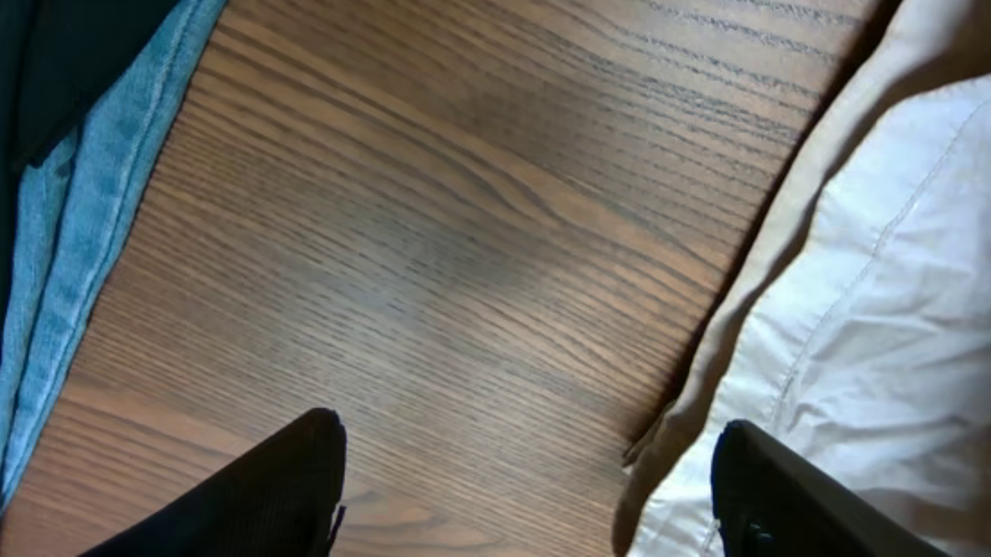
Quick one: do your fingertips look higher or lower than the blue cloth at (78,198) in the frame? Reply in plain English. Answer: The fingertips are lower in the frame.
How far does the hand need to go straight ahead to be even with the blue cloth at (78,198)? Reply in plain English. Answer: Around 11.3 cm forward.
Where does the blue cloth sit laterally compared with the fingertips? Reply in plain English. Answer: Best guess: 15.6 cm left.
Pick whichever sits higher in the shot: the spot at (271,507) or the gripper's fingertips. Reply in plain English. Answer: In the shot, the gripper's fingertips appear higher than the spot at (271,507).
